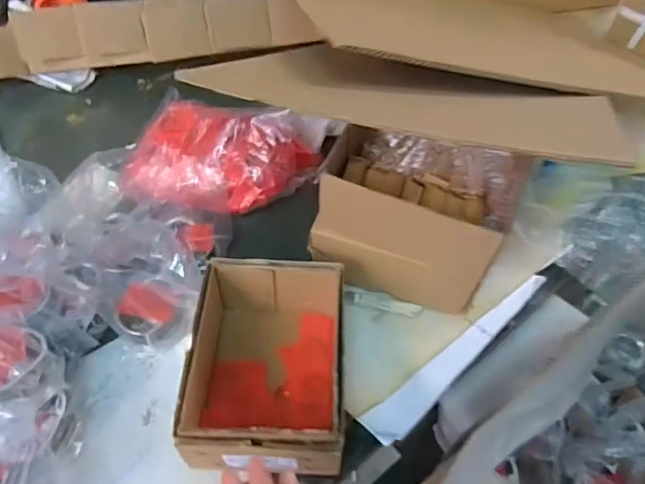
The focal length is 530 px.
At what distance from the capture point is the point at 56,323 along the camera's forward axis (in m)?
0.564

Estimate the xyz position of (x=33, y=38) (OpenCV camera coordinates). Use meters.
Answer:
(-0.430, -0.303, 0.803)

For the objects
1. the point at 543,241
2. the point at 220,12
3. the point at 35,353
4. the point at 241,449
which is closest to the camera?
the point at 241,449

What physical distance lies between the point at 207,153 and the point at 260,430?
0.382 meters

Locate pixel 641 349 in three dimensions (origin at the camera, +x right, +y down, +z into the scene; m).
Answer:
(0.483, 0.163, 0.798)

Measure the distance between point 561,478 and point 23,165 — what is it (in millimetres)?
745

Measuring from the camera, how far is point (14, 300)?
1.694ft

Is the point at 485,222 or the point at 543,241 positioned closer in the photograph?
the point at 485,222

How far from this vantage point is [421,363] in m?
0.610

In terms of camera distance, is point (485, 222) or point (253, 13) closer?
point (485, 222)

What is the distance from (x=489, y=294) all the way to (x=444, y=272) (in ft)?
0.375

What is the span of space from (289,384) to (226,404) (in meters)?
0.069

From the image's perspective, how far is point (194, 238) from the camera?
0.638 m

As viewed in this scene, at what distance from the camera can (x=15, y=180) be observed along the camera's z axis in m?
0.611

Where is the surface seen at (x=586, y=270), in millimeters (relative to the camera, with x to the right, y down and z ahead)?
(344, 38, 689)

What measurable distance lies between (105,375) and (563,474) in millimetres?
573

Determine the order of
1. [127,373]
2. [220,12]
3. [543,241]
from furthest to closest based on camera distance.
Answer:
[220,12], [543,241], [127,373]

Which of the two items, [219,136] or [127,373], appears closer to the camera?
[127,373]

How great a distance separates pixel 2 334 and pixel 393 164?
0.429 m

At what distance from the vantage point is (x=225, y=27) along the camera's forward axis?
817 millimetres

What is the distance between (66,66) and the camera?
84.2 cm

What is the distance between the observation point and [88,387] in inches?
23.44

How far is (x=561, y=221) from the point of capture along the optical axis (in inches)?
27.87
